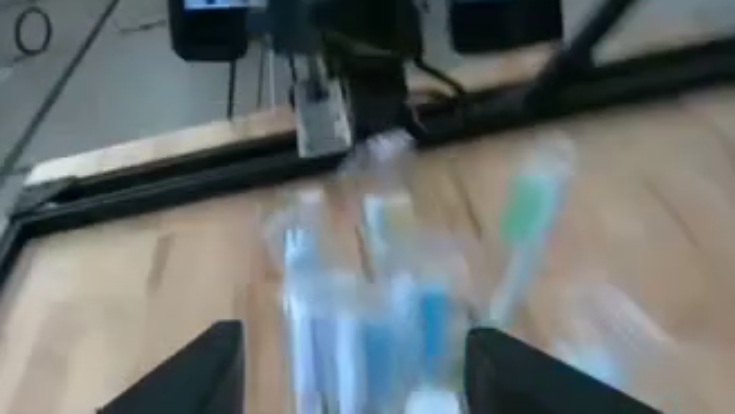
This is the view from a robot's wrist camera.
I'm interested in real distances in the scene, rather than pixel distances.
As the crow flies, the spot at (554,336) to the spot at (216,352) is 39.5 centimeters.
The estimated depth of the spot at (513,390) from the camera is 8.8 centimeters.
Ranking the spot at (554,336) and the spot at (520,106) by depth, the farther comes out as the spot at (520,106).
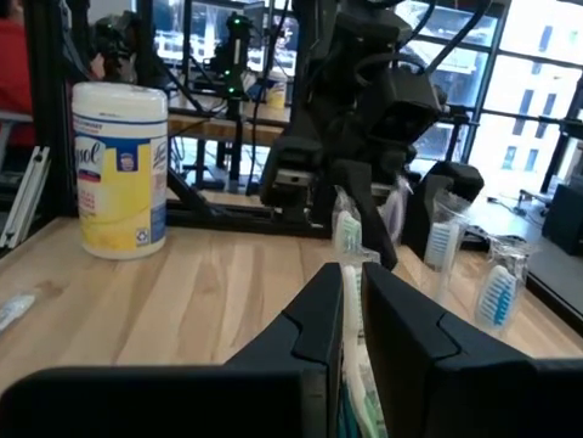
As the crow flies, the spot at (537,232) to the spot at (531,37) is 254.1 centimeters.
The estimated depth of the spot at (537,232) from the camera is 314.1 centimeters.
Ranking the spot at (531,37) and the spot at (337,174) by depth, the farther comes out as the spot at (531,37).
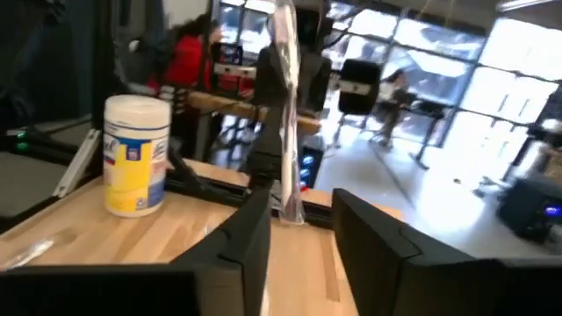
As the crow flies, the spot at (457,32) to the spot at (461,15) is 22.5 centimeters.
The estimated depth of the spot at (396,142) from the camera is 433.4 centimeters.
Ranking the spot at (433,196) and the spot at (461,15) by depth, the farther comes out as the spot at (461,15).
